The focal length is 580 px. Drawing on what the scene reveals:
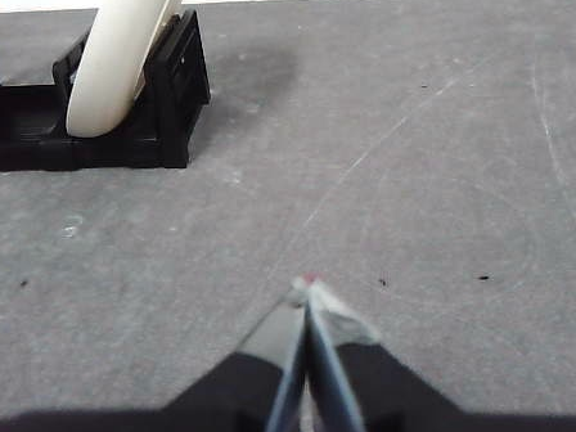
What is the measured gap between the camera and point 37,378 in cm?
27.2

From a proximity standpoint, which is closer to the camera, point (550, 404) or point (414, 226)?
point (550, 404)

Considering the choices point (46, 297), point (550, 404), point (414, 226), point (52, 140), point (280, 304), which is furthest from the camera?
point (52, 140)

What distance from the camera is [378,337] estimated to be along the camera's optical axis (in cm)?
27.5

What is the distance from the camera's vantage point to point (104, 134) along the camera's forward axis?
0.406m

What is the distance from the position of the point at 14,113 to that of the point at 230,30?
25.5 cm

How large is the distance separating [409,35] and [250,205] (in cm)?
32.5

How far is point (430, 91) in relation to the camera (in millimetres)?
482

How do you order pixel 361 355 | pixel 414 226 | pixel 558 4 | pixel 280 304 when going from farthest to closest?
pixel 558 4 → pixel 414 226 → pixel 280 304 → pixel 361 355

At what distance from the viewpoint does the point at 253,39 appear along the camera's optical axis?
0.615 meters

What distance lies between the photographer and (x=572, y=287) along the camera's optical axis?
0.952 feet

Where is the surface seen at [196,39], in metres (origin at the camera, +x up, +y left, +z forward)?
(0.142, 0.074, 0.461)

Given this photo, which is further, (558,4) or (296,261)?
(558,4)

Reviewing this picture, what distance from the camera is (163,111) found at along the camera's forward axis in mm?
390

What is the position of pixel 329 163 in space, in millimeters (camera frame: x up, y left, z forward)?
(36, -29, 402)

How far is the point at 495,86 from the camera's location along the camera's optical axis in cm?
47.9

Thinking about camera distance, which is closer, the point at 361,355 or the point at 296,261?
the point at 361,355

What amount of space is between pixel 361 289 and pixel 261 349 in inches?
8.23

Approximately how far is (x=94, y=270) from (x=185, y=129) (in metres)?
0.142

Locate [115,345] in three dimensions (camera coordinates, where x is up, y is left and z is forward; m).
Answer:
(-0.062, 0.083, 0.285)

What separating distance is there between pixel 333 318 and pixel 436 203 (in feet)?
0.851

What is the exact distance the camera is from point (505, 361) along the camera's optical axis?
25.8 centimetres

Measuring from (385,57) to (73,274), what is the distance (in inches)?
14.13
